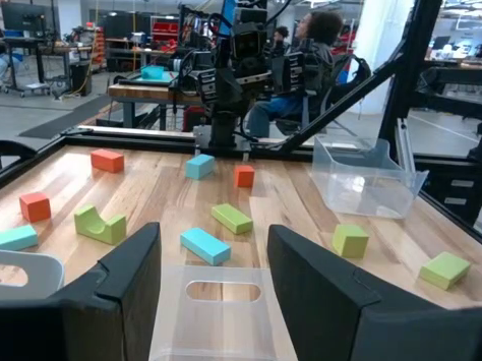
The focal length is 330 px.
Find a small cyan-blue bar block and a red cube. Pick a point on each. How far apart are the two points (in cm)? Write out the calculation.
Small cyan-blue bar block: pixel (199, 166), depth ≈ 61.4 cm
Red cube: pixel (35, 201), depth ≈ 44.4 cm
Gap across the image ≈ 23.3 cm
Depth gap = 61.4 - 44.4 = 17.0 cm
Distance = √(gap across the image² + depth gap²) = √(23.3² + 17.0²) = 28.8 cm
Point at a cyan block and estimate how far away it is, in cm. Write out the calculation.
Position in the image: (199, 242)
Edges: (183, 233), (226, 259)
Size in the image = √((226 - 183)² + (259 - 233)²) = 50 px
Actual size ≈ 6.4 cm
Depth = focal length · actual size / size in the image = 330 · 6.4 / 50 = 42.2 cm
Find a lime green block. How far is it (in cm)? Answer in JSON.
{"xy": [446, 268], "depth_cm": 37.6}
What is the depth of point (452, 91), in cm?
84.7
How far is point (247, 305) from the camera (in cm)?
32.8
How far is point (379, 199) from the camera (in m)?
0.504
